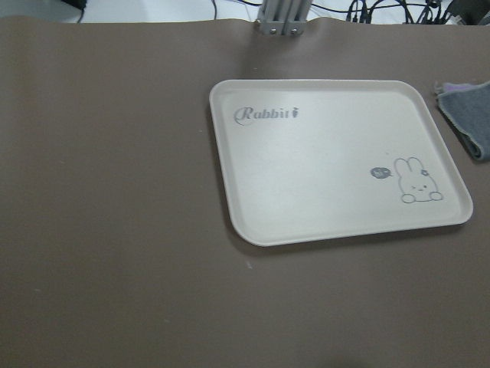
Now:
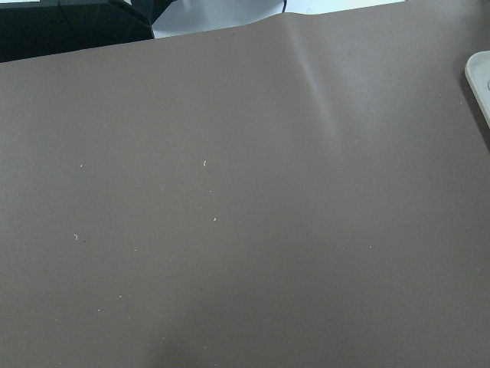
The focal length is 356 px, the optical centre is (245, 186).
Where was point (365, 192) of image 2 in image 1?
[50, 221]
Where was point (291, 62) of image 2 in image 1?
[16, 69]
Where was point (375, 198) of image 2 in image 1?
[60, 229]
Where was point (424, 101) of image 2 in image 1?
[159, 125]
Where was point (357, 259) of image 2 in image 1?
[8, 303]
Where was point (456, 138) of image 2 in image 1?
[183, 167]
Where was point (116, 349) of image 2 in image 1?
out of view
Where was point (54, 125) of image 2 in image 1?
out of view
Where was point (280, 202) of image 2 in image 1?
out of view
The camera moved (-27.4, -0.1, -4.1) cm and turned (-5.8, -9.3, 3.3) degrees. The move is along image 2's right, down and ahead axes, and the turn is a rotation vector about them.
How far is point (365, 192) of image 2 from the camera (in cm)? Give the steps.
Match in image 1: (50, 221)
Lens distortion: small
Corrected for the turn = (50, 221) rotated by (5.8, 9.3, -3.3) degrees = (122, 192)
Parallax in x = 122 - 365 = -243 px
Pixels from centre = 122 - 245 = -123 px
Depth = (focal length * move right - pixels from centre * move ahead) / parallax = (356 * (-27.4) - (-123) * (-4.1)) / (-243) = (-9754.4 - 504.3) / (-243) = -10258.7 / (-243) = 42.2 cm
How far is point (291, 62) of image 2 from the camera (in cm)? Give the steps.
Match in image 1: (16, 69)
Lens distortion: small
Corrected for the turn = (16, 69) rotated by (5.8, 9.3, -3.3) degrees = (77, 51)
Parallax in x = 77 - 291 = -214 px
Pixels from centre = 77 - 245 = -168 px
Depth = (focal length * move right - pixels from centre * move ahead) / parallax = (356 * (-27.4) - (-168) * (-4.1)) / (-214) = (-9754.4 - 688.8) / (-214) = -10443.2 / (-214) = 48.8 cm
